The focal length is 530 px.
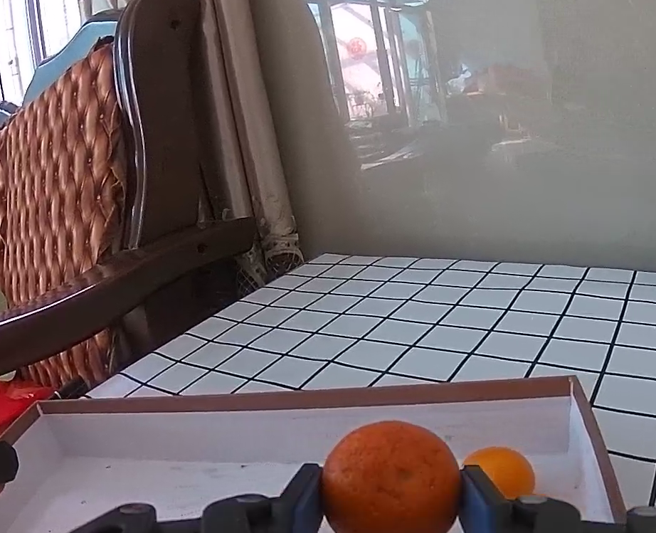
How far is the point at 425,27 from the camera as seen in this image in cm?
53.8

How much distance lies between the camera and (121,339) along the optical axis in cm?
61.8

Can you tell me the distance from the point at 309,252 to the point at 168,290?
0.703 ft

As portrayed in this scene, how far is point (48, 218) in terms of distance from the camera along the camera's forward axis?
73.0 centimetres

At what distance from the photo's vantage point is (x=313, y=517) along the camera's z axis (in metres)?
0.109

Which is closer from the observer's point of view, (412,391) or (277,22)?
(412,391)

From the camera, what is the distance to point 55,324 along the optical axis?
461mm

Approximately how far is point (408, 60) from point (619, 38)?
23.2 centimetres

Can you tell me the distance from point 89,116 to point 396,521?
68.4 centimetres

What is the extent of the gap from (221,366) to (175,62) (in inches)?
16.36

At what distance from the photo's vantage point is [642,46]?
15.97 inches

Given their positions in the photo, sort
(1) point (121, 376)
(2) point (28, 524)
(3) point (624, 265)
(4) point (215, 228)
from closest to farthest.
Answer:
(2) point (28, 524) < (1) point (121, 376) < (3) point (624, 265) < (4) point (215, 228)

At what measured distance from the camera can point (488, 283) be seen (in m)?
0.476

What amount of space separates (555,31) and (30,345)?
22.76 inches

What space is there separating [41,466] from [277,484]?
0.171 m

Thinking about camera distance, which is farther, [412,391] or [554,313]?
[554,313]

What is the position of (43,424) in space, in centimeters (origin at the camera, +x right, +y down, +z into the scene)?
(-19.5, 9.7, 31.1)

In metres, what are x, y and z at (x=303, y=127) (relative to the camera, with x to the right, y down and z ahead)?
(-0.035, -0.182, 0.680)

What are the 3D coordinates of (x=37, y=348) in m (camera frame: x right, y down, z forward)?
(-0.276, 0.065, 0.444)

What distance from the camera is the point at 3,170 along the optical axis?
92.0 cm

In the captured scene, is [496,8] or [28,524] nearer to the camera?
[28,524]

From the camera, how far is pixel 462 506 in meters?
0.113

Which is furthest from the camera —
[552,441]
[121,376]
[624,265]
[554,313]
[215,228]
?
[215,228]
